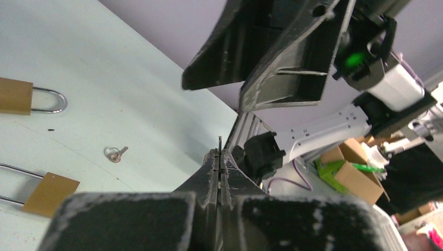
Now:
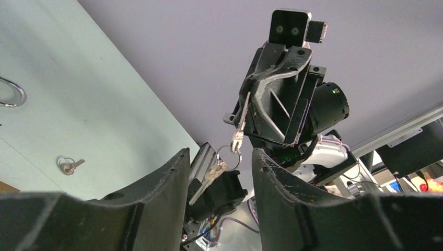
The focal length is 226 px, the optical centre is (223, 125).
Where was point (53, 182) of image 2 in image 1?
[105, 170]
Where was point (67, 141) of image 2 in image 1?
[109, 133]
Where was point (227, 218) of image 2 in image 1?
[275, 178]
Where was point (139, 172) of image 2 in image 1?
[179, 149]
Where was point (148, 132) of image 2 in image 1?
[182, 109]
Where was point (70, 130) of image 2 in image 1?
[110, 123]
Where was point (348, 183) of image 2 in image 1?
[414, 124]
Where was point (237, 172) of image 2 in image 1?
[274, 134]
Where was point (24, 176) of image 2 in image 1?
[81, 169]
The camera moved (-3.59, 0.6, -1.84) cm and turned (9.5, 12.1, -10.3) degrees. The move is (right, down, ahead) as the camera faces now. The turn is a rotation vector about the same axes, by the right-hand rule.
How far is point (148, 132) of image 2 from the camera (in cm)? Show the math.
Match in image 1: (182, 109)
Lens distortion: small
Corrected for the turn = (182, 109) rotated by (-9.5, -12.1, 10.3) degrees = (131, 135)
Disparity in x = 131 - 148 = -17 px
Pixels from centre = 131 - 223 = -92 px
Depth = (focal length · move right - pixels from centre · move ahead) / disparity = (226 · (-3.59) - (-92) · (-1.84)) / (-17) = (-811.34 - 169.28) / (-17) = -980.62 / (-17) = 57.7 cm
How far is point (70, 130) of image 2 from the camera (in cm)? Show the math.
Match in image 1: (110, 123)
Lens distortion: small
Corrected for the turn = (110, 123) rotated by (-9.5, -12.1, 10.3) degrees = (41, 135)
Disparity in x = 41 - 70 = -29 px
Pixels from centre = 41 - 223 = -182 px
Depth = (focal length · move right - pixels from centre · move ahead) / disparity = (226 · (-3.59) - (-182) · (-1.84)) / (-29) = (-811.34 - 334.88) / (-29) = -1146.22 / (-29) = 39.5 cm
